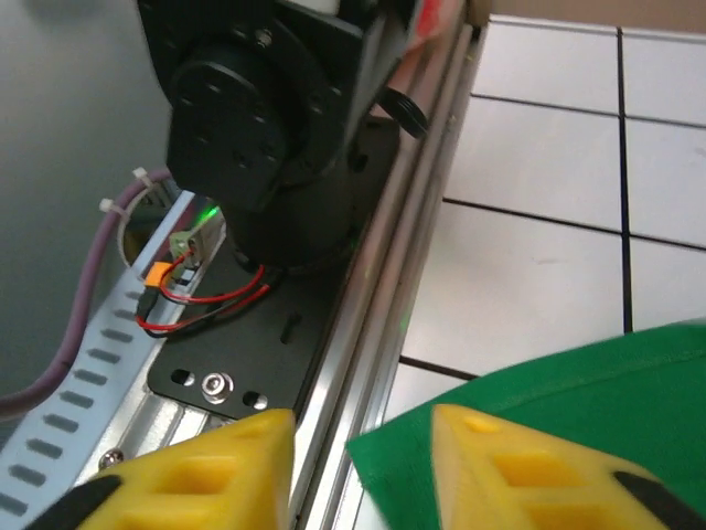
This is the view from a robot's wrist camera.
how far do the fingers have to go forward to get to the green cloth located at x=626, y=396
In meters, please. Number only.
0.07
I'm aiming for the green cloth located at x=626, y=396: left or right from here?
right
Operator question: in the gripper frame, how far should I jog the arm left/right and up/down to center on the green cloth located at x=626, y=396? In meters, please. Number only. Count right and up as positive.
0.11, -0.05
